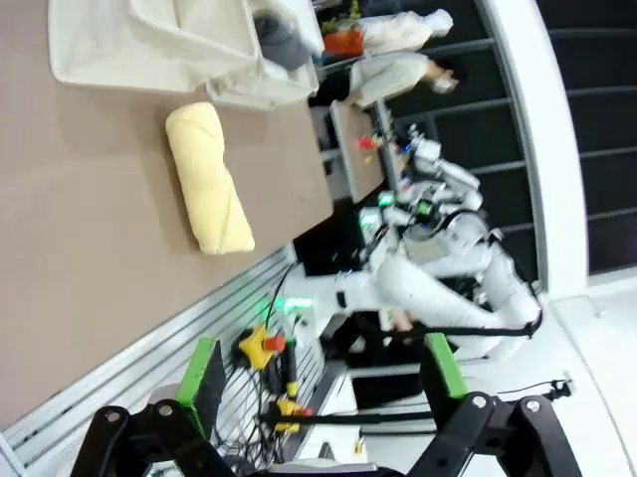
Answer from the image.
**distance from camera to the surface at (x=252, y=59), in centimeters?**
47.2 cm

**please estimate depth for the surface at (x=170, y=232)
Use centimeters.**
45.6 cm

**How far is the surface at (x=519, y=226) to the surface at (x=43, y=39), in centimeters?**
480.1 cm

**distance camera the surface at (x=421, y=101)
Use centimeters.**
433.9 cm

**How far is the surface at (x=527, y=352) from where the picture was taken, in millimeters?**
3053 mm

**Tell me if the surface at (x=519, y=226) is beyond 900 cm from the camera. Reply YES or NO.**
NO

